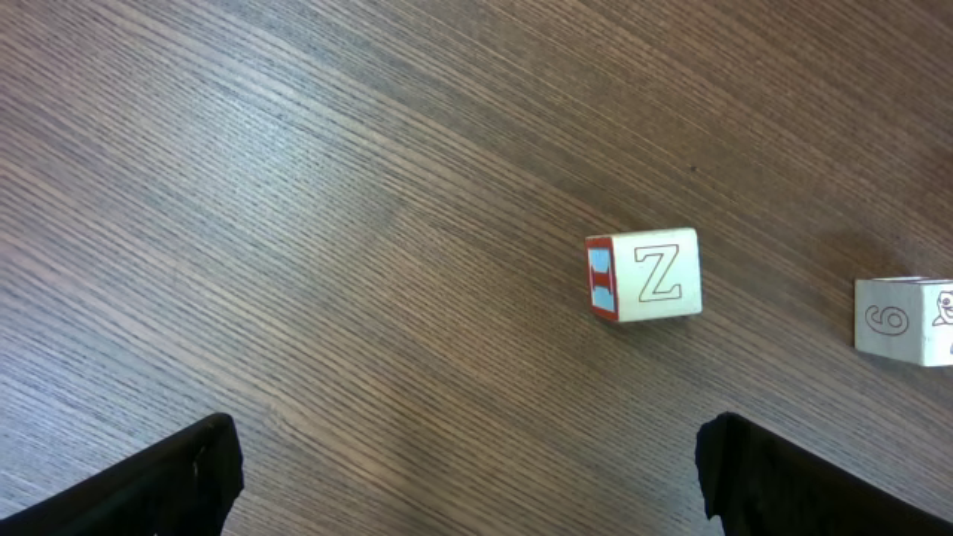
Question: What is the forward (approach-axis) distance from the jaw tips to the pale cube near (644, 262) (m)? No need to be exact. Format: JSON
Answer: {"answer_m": 0.08}

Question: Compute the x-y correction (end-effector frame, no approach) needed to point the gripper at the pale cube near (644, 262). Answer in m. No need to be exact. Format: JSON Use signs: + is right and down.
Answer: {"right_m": 0.06, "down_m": 0.00}

